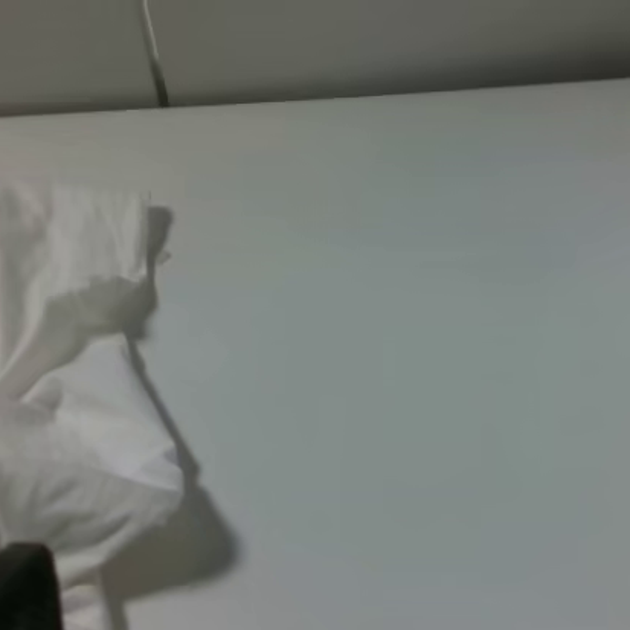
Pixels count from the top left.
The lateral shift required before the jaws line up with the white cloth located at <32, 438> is 17.1 centimeters left.
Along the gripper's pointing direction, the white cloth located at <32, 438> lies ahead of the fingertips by 32.7 centimeters.
